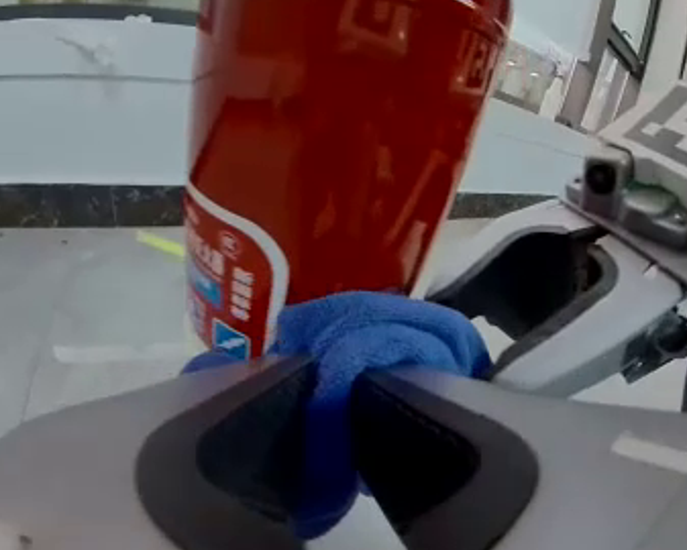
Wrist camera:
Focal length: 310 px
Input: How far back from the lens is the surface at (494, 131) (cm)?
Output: 79.7 cm
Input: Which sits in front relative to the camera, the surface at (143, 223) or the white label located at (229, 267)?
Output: The white label located at (229, 267)
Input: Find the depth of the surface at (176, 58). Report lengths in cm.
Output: 37.7 cm
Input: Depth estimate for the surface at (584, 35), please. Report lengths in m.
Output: 1.145 m
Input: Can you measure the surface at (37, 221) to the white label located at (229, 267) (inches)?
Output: 24.9 in
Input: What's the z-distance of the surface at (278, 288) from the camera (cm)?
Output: 11.4 cm
